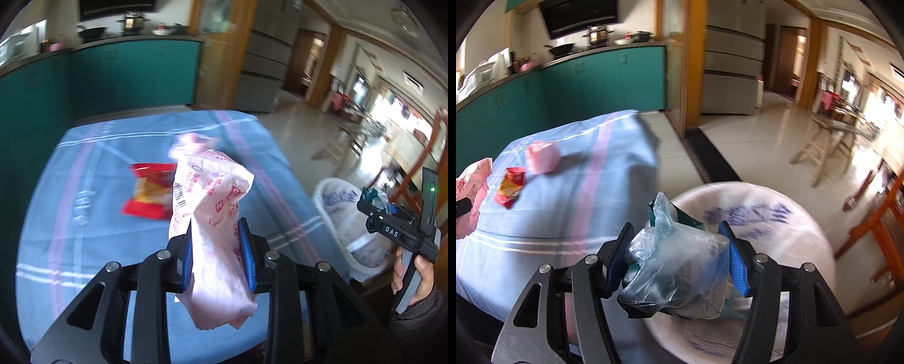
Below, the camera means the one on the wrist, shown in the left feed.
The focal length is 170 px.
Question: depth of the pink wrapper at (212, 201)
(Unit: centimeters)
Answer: 10.6 cm

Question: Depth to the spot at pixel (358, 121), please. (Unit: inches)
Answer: 140.5 in

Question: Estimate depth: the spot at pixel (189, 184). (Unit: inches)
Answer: 4.6 in

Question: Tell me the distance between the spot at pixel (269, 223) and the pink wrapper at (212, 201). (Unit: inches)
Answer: 6.6 in

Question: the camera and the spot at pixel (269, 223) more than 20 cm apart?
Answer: Yes

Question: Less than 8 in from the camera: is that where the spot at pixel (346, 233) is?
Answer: No

